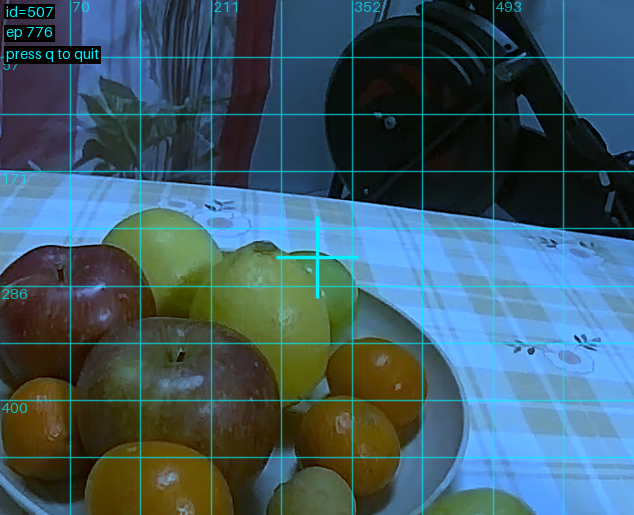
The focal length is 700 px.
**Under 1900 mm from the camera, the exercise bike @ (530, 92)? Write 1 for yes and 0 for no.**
1

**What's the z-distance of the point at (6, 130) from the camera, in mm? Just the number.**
721

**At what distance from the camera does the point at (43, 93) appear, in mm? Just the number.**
748

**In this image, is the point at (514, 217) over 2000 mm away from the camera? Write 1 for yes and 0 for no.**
0

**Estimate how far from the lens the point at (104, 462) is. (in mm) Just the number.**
172

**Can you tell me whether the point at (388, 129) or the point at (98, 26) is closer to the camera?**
point at (98, 26)

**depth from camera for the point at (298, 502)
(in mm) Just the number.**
209

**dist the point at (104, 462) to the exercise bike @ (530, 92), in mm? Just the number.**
1268

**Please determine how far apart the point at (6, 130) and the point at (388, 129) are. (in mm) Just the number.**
928

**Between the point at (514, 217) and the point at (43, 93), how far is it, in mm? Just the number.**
978

